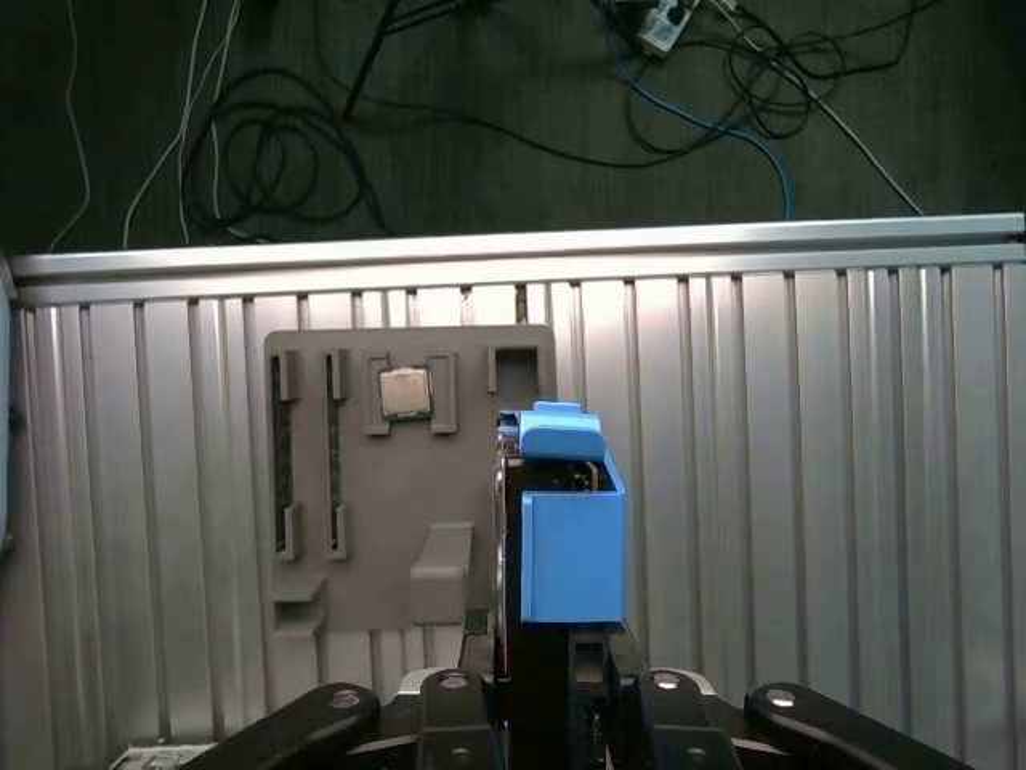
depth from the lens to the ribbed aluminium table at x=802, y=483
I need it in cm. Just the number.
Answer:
47.4
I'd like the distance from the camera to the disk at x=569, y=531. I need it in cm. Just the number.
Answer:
11.9
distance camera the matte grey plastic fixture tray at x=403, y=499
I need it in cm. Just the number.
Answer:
46.0
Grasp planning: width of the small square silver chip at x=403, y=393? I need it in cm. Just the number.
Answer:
3.5
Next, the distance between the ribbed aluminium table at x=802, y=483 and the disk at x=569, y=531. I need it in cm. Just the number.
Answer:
41.3
